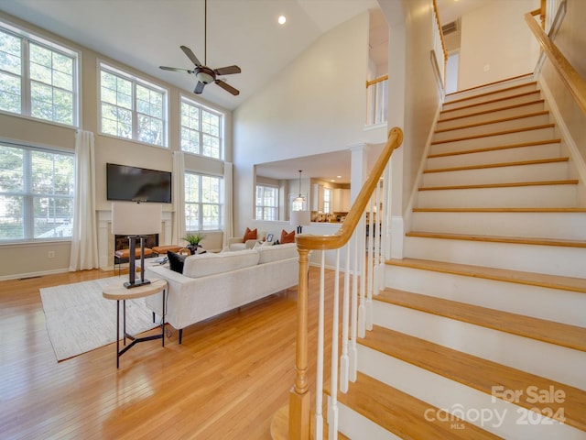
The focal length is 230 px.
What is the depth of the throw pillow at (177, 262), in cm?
254.2
